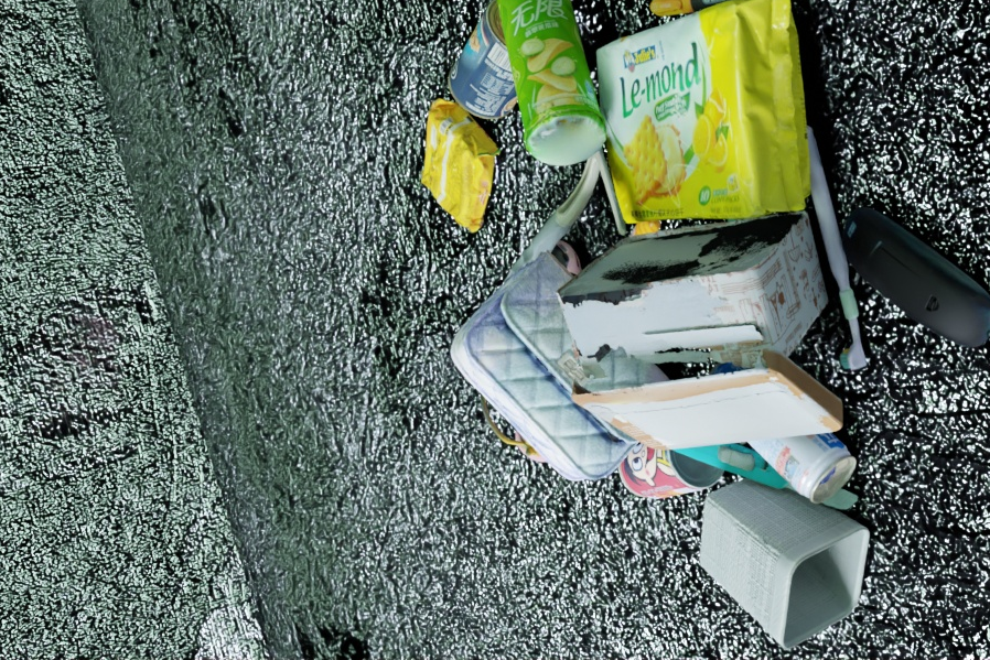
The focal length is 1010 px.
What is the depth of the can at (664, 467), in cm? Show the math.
Edges: (621, 462), (714, 485)
Actual size across the view ≈ 9.0 cm
Apparent size = √((714 - 621)² + (485 - 462)²) = 96 px
Depth = focal length · actual size / apparent size = 1010 · 9.0 / 96 = 94.7 cm
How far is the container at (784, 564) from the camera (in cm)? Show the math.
Edges: (699, 558), (866, 558)
Actual size across the view ≈ 13.9 cm
Apparent size = 866 - 699 = 167 px
Depth = focal length · actual size / apparent size = 1010 · 13.9 / 167 = 84.1 cm
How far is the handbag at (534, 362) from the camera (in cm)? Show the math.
Edges: (482, 303), (627, 456)
Actual size across the view ≈ 19.3 cm
Apparent size = √((627 - 482)² + (456 - 303)²) = 211 px
Depth = focal length · actual size / apparent size = 1010 · 19.3 / 211 = 92.4 cm
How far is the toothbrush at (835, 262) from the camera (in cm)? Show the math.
Edges: (810, 128), (853, 370)
Actual size across the view ≈ 18.7 cm
Apparent size = √((853 - 810)² + (370 - 128)²) = 246 px
Depth = focal length · actual size / apparent size = 1010 · 18.7 / 246 = 76.8 cm
